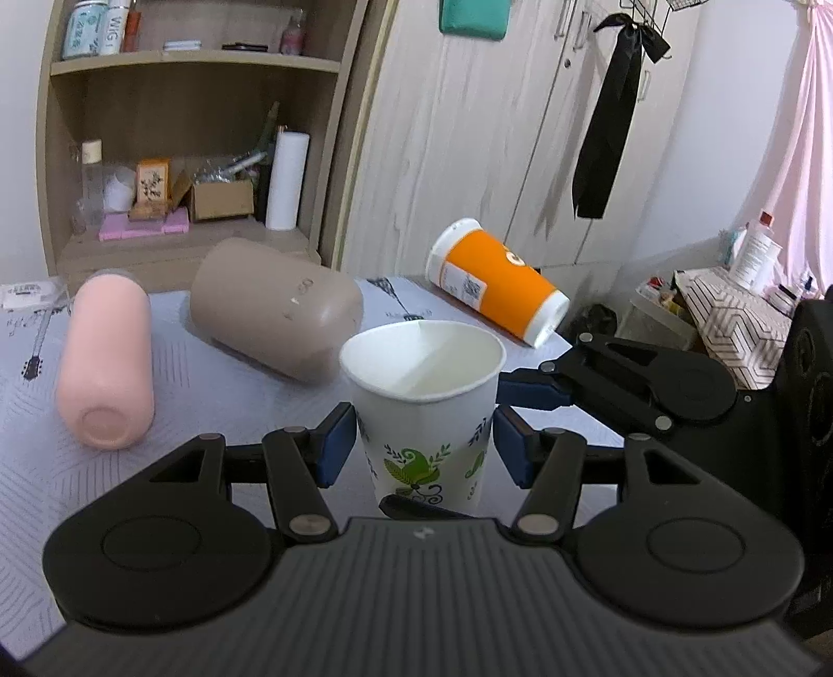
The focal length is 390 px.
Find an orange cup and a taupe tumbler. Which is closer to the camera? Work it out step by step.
Orange cup: at (495, 281), depth ≈ 36.7 cm
Taupe tumbler: at (276, 308), depth ≈ 21.8 cm
Compare the depths: 21.8 < 36.7
Closer to the camera: taupe tumbler
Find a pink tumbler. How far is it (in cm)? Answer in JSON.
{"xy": [107, 365], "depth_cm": 14.7}
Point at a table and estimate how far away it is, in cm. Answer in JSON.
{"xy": [172, 396], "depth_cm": 20.9}
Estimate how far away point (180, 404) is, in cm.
20.6
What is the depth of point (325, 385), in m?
0.26
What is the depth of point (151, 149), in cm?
60.4
